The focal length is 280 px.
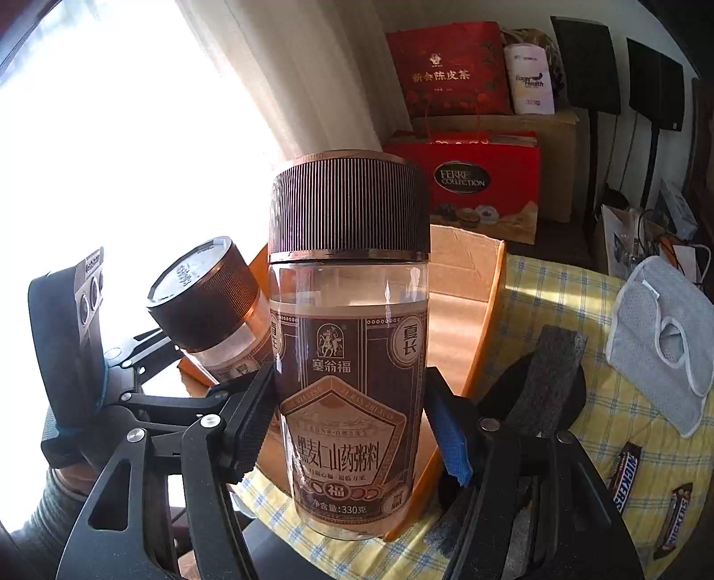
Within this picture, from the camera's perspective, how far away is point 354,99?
343mm

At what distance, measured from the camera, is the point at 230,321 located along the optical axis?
0.421 ft

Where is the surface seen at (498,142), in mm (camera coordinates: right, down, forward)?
(266, -278, 385)

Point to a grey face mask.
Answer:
(661, 348)

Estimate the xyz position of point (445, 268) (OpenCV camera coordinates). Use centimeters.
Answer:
(10.3, -3.0, 28.3)

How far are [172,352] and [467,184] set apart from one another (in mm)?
557

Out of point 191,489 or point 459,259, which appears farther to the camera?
point 459,259

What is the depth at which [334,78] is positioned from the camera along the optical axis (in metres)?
0.30

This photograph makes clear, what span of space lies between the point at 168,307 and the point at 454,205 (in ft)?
1.89

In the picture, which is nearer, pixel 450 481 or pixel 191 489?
pixel 191 489

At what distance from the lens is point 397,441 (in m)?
0.08

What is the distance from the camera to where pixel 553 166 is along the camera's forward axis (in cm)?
41.6

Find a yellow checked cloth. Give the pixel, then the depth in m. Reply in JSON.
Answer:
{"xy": [580, 312], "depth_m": 0.224}

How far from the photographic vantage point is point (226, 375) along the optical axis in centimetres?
13.9

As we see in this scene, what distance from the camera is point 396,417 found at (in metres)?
0.08

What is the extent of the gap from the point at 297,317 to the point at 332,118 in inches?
14.04

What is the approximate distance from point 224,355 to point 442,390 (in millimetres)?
108

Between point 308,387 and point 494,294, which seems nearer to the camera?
point 308,387

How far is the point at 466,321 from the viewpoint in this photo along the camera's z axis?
27.5cm
